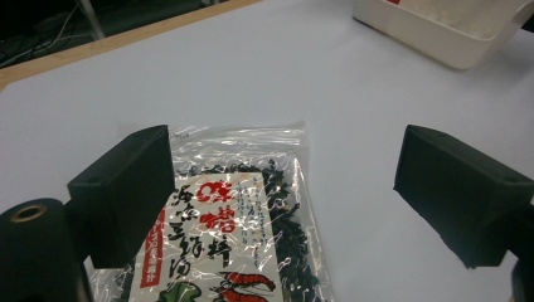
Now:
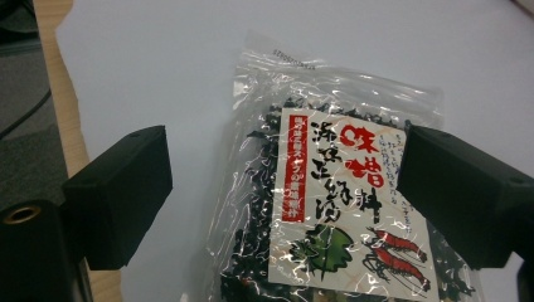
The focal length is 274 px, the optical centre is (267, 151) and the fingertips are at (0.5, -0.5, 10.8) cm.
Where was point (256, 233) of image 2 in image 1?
out of view
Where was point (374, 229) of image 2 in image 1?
[223, 273]
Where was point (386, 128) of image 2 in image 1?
[243, 175]
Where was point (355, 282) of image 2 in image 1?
out of view
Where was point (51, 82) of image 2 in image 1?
out of view
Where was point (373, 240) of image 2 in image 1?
[221, 284]
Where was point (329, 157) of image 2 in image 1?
[185, 217]
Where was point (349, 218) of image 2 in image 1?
[199, 269]
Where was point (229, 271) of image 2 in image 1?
out of view
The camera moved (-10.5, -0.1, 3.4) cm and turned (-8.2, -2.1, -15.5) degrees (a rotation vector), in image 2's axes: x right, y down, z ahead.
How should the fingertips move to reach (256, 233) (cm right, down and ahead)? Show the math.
Same point in image 1: out of view, so can't triangulate
Depth ≈ 15.5 cm
Right of the camera = (x - centre x) × depth / focal length = (256 - 267) × 15.5 / 274 = -0.6 cm
Down from the camera = (y - centre y) × depth / focal length = (233 - 151) × 15.5 / 274 = 4.6 cm
From the fingertips = (right, down, depth) - fingertips = (-0.6, 4.6, 15.5) - (0.5, -0.5, 10.8) = (-1.1, 5.1, 4.7) cm
Between the fingers? no
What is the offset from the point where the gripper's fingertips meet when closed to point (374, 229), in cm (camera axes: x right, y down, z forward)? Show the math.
Same point in image 1: (223, 273)
Lens distortion: small
With the camera's turn undone = (223, 273) rotated by (8.2, 2.1, 15.5) degrees = (211, 215)
Parallax in x = 211 - 374 = -163 px
Pixels from centre = 211 - 267 = -56 px
Depth = (focal length × move right - pixels from centre × move ahead) / parallax = (274 × (-10.5) - (-56) × 3.4) / (-163) = (-2877 - (-190.4)) / (-163) = -2686.6 / (-163) = 16.5 cm
Right of the camera = (x - centre x) × depth / focal length = (374 - 267) × 16.5 / 274 = 6.4 cm
Down from the camera = (y - centre y) × depth / focal length = (229 - 151) × 16.5 / 274 = 4.7 cm
From the fingertips = (right, down, depth) - fingertips = (6.4, 4.7, 16.5) - (0.5, -0.5, 10.8) = (5.9, 5.2, 5.7) cm
Between the fingers? no
